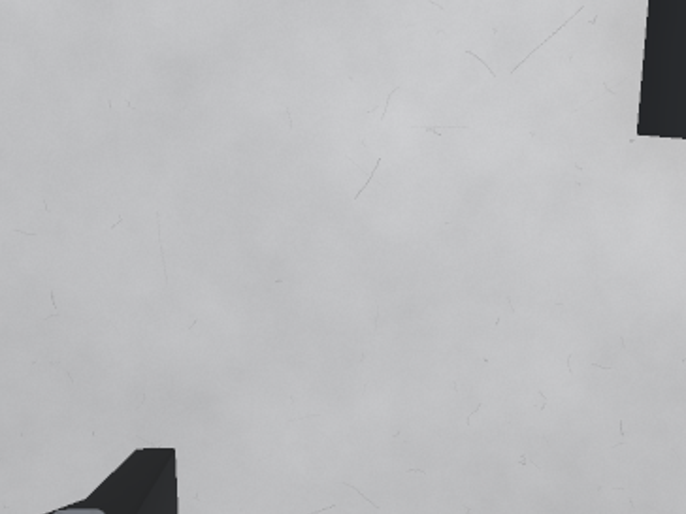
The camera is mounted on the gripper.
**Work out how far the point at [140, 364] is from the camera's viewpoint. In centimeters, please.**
Maybe 26.1 cm.

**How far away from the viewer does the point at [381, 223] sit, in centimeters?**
Maybe 24.5 cm.

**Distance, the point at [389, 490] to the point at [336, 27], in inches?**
About 6.3 in apart.

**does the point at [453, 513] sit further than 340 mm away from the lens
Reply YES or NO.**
NO

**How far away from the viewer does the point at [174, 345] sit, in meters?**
The depth is 0.259 m.

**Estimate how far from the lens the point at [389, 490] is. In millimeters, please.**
It's roughly 264 mm from the lens.

